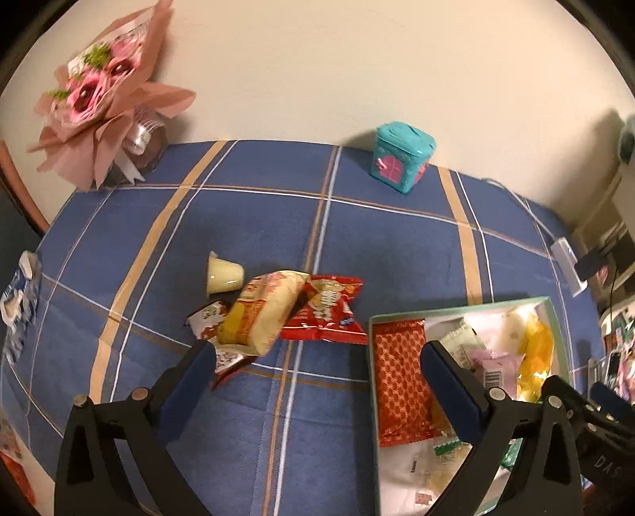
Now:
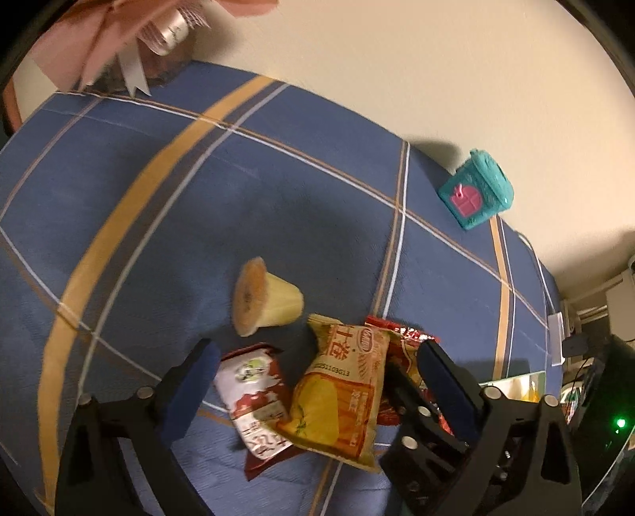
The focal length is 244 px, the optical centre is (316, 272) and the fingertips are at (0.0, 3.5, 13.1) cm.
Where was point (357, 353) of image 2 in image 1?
[262, 285]
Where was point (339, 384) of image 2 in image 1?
[246, 304]
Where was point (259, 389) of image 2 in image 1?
[214, 324]
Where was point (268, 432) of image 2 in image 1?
[220, 352]
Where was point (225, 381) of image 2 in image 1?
[194, 319]
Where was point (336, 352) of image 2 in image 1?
[249, 288]
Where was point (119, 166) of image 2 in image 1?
[134, 230]
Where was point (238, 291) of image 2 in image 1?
[206, 276]
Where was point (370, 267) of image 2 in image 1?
[297, 243]
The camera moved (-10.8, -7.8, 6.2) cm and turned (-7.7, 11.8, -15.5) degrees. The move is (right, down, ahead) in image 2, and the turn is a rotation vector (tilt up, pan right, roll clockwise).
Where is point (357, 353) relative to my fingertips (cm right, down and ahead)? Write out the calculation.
In image 1: (262, 285)
Lens distortion: small
Without the rotation = (262, 285) rotated by (7.7, -11.8, 15.5) degrees = (209, 229)
Shift in x = 209 − 357 = -148 px
Pixels from centre = 209 − 316 = -107 px
Depth = (focal length × move right − pixels from centre × move ahead) ÷ shift = (244 × (-10.8) − (-107) × 6.2) ÷ (-148) = (-2635.2 − (-663.4)) ÷ (-148) = -1971.8 ÷ (-148) = 13.3 cm
Right of the camera ≈ 2.4 cm
Down from the camera ≈ 4.6 cm
From the fingertips = (right, down, depth) − fingertips = (2.4, 4.6, 13.3) − (0.0, 3.5, 13.1) = (2.4, 1.1, 0.2) cm
Between the fingers? maybe
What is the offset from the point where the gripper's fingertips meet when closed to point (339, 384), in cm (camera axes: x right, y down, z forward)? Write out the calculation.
In image 1: (246, 304)
Lens distortion: small
Without the rotation = (246, 304) rotated by (7.7, -11.8, 15.5) degrees = (186, 244)
Shift in x = 186 − 339 = -153 px
Pixels from centre = 186 − 316 = -130 px
Depth = (focal length × move right − pixels from centre × move ahead) ÷ shift = (244 × (-10.8) − (-130) × 6.2) ÷ (-153) = (-2635.2 − (-806)) ÷ (-153) = -1829.2 ÷ (-153) = 12.0 cm
Right of the camera ≈ 1.2 cm
Down from the camera ≈ 5.9 cm
From the fingertips = (right, down, depth) − fingertips = (1.2, 5.9, 12.0) − (0.0, 3.5, 13.1) = (1.2, 2.4, -1.1) cm
Between the fingers? no
